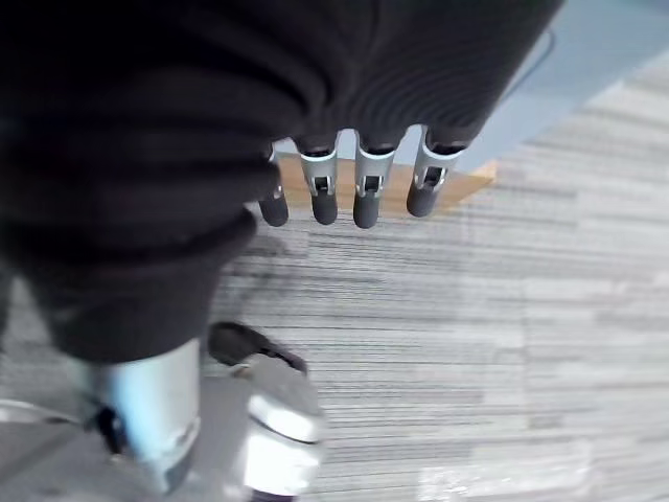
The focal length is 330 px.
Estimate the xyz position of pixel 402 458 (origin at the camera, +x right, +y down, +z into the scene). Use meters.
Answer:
(0.156, 0.354, 0.611)

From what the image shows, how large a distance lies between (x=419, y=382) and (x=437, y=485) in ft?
0.615

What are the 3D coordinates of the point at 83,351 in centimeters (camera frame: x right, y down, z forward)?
(-5.5, 2.0, 7.8)

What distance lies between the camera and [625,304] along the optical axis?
0.725m

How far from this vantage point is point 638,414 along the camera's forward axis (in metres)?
0.699

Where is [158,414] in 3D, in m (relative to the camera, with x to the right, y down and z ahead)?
(-0.052, 0.048, 0.107)

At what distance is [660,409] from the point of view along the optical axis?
710 mm

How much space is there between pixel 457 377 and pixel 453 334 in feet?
0.276

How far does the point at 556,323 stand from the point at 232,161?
2.711ft

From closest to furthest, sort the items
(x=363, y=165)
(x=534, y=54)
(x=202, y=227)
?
1. (x=202, y=227)
2. (x=363, y=165)
3. (x=534, y=54)

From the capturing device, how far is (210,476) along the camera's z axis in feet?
0.598

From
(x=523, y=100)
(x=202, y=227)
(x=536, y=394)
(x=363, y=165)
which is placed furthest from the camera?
(x=536, y=394)

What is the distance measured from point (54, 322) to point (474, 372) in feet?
2.357

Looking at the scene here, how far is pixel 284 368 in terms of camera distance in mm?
297

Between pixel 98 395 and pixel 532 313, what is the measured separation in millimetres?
783

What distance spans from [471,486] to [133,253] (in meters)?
0.773

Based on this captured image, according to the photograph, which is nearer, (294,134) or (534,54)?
(294,134)

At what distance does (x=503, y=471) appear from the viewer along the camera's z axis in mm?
639

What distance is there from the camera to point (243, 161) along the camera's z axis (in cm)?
6.7

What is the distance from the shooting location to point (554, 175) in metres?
0.726

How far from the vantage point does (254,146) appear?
67 millimetres

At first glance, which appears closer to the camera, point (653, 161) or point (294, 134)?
point (294, 134)
